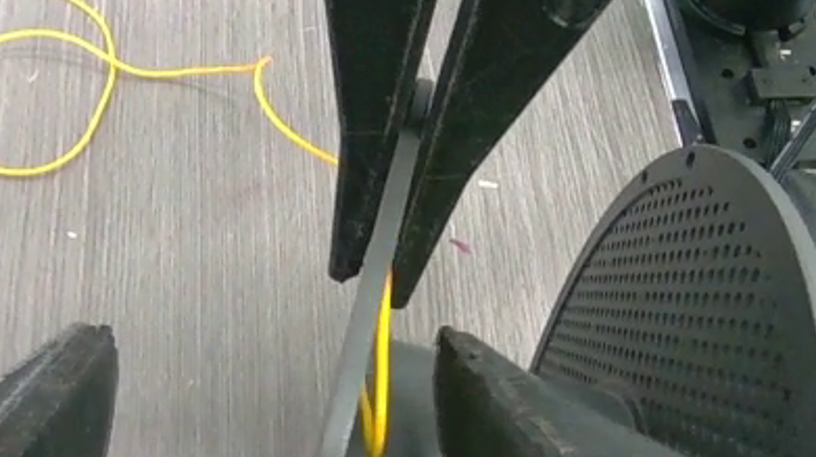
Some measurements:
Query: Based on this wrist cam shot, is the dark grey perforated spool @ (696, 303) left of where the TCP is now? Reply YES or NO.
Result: NO
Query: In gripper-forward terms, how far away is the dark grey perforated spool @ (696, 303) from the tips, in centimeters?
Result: 0.8cm
